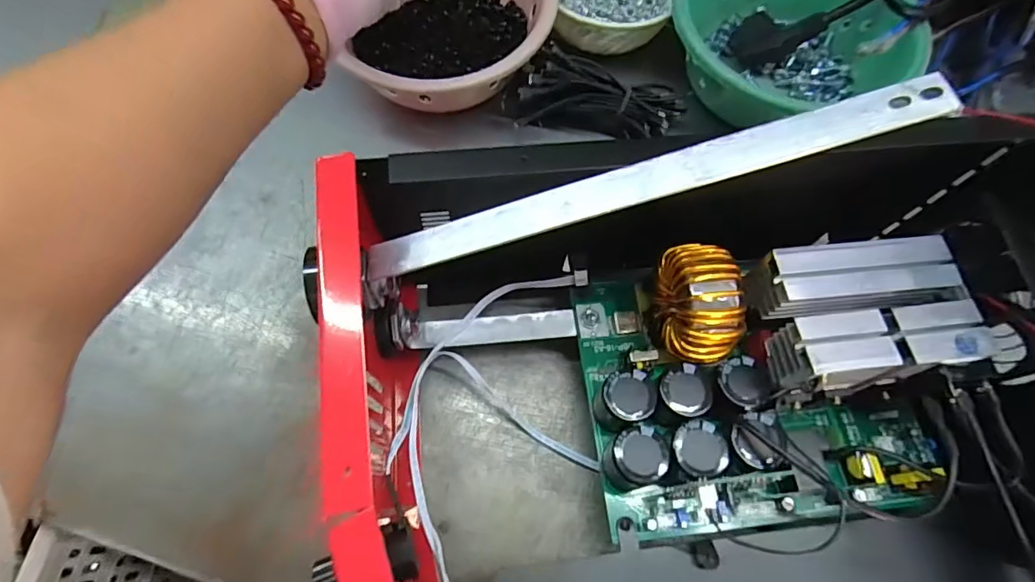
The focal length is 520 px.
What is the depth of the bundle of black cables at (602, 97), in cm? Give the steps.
Endpoints: (517, 73), (666, 133)
True size ≈ 12.2 cm
Size in pixels = sqrt((666 - 517)^2 + (133 - 73)^2) = 161 px
Depth = focal length * true size / size in pixels = 520 * 12.2 / 161 = 39.4 cm
